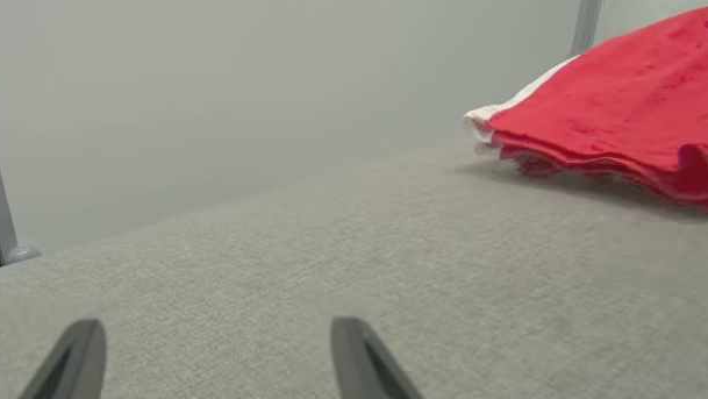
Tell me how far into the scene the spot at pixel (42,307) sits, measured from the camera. 9 inches
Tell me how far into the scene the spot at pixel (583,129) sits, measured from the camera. 16 inches
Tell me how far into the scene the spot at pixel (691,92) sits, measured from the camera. 15 inches
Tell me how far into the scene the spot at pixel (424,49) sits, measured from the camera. 34 inches
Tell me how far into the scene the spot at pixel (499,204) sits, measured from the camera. 15 inches
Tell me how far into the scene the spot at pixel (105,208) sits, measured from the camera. 24 inches
